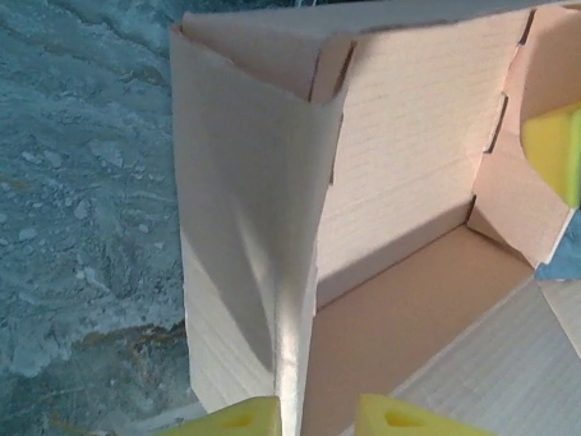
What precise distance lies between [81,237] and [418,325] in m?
0.114

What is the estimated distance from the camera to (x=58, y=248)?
0.457 feet

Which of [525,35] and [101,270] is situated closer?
[101,270]

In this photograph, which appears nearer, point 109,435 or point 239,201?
point 239,201

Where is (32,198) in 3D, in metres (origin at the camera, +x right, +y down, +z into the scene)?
(-0.071, -0.005, 0.140)

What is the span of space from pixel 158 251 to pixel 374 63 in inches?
3.30

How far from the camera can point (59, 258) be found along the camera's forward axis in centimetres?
13.9

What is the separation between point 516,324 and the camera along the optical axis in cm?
18.8

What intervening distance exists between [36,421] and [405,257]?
140mm

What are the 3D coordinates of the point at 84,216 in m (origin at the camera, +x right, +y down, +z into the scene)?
(-0.059, 0.000, 0.146)

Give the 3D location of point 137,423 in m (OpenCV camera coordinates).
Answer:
(-0.042, 0.056, 0.135)

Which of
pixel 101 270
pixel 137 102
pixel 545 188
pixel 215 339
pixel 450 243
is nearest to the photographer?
pixel 215 339

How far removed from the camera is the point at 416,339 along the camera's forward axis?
17.0cm

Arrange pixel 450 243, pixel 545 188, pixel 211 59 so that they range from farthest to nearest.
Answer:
pixel 450 243
pixel 545 188
pixel 211 59

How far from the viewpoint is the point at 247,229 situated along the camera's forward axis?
0.091 m

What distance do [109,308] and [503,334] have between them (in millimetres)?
138

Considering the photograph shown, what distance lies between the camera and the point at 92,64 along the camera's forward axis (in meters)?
0.164

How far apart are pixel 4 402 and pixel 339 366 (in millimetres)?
93

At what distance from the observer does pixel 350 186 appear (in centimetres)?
15.7

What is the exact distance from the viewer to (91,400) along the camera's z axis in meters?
0.131

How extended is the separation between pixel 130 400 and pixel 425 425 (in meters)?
0.091

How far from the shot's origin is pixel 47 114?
0.150 metres

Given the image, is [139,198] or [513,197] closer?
[139,198]
